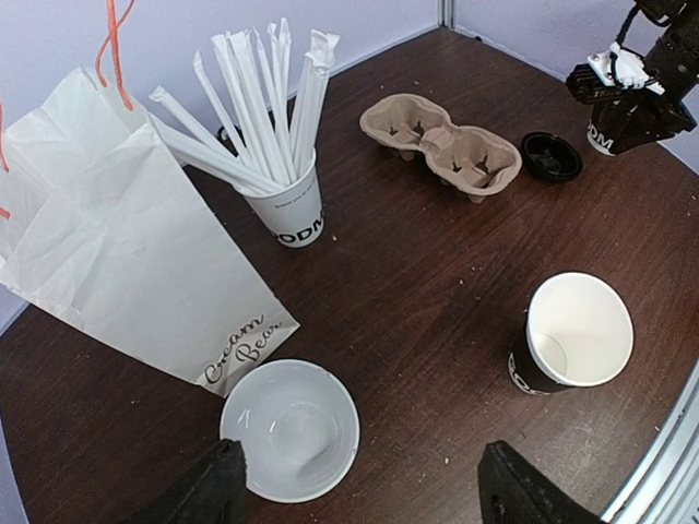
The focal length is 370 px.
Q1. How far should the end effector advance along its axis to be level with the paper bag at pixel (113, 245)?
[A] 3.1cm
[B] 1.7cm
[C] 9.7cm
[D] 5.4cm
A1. C

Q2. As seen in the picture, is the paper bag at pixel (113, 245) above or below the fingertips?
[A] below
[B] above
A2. B

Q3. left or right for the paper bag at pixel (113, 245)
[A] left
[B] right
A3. A

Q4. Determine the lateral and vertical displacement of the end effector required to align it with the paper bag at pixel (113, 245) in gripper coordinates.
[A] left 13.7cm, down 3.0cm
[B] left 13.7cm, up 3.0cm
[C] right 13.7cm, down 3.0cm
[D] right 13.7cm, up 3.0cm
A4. B

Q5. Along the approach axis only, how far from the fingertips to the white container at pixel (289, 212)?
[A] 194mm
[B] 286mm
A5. B

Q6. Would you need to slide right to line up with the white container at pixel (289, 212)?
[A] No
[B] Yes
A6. A

